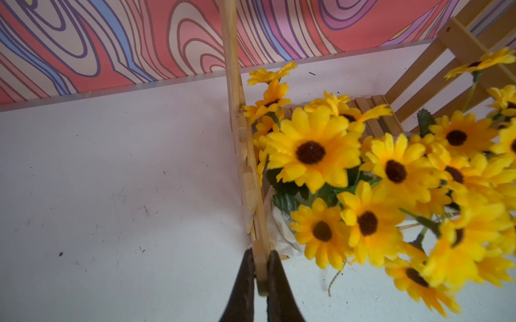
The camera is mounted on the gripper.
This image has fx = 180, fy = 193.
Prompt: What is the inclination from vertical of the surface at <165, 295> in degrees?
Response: 90 degrees

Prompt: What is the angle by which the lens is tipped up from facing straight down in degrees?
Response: 26 degrees

